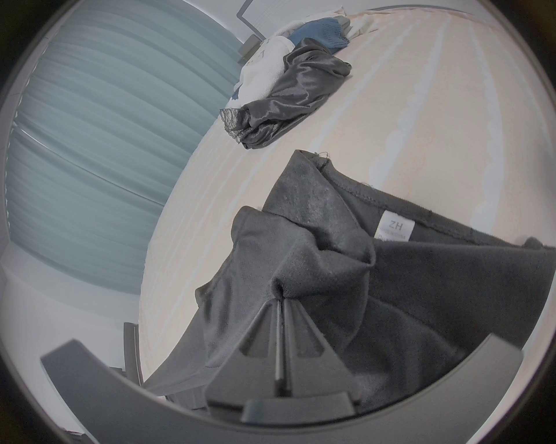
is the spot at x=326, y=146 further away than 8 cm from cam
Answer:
yes
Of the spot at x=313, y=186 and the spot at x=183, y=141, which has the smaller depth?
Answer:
the spot at x=313, y=186
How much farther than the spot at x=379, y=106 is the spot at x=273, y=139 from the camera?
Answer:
9.7 cm
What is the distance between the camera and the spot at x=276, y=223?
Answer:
13.6 cm
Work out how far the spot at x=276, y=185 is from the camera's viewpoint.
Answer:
14.8 cm
